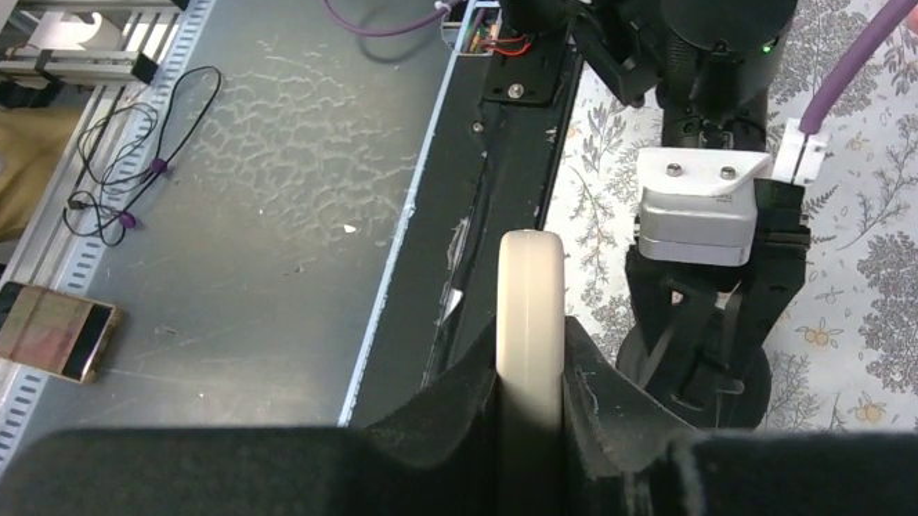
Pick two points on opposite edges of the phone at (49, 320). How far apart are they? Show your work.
Physical span ≈ 7.6 cm
Endpoints: (34, 367), (59, 292)
Span in pixels = √((59 - 34)² + (367 - 292)²) = 79 px
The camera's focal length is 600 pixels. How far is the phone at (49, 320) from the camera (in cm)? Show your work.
Distance = focal length · physical span / span in pixels = 600 · 7.6 / 79 = 57.7 cm
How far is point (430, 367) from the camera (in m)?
0.503
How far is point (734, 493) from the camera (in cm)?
3.2
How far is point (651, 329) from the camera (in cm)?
31.2
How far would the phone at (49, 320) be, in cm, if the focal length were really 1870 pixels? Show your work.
Distance = focal length · physical span / span in pixels = 1870 · 7.6 / 79 = 179.9 cm
